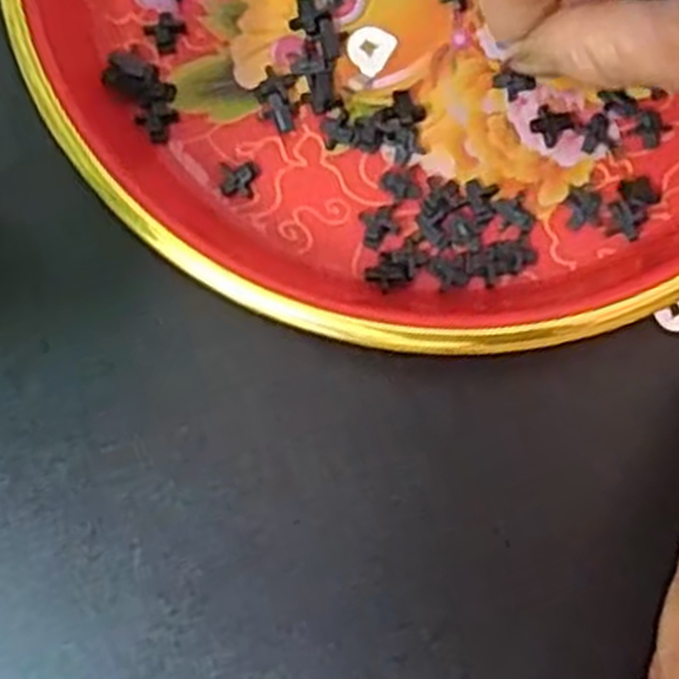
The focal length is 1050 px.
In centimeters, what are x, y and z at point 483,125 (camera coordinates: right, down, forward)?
(3.7, -5.5, 26.4)

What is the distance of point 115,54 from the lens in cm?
26.7

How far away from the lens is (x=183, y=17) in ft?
0.89

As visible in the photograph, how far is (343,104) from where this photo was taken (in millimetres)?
265

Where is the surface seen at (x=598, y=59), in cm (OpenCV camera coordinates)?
(5.8, -6.3, 22.8)

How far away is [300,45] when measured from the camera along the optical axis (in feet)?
0.88

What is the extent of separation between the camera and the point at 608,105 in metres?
0.26

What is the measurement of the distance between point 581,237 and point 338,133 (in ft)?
0.22

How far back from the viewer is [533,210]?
10.33 inches

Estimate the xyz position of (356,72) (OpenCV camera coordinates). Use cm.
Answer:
(0.5, -7.0, 26.7)

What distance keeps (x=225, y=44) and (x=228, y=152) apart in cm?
2.9

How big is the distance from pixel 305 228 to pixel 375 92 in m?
0.04

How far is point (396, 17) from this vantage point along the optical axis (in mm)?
269

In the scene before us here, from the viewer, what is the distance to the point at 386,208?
10.30 inches

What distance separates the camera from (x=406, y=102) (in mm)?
263
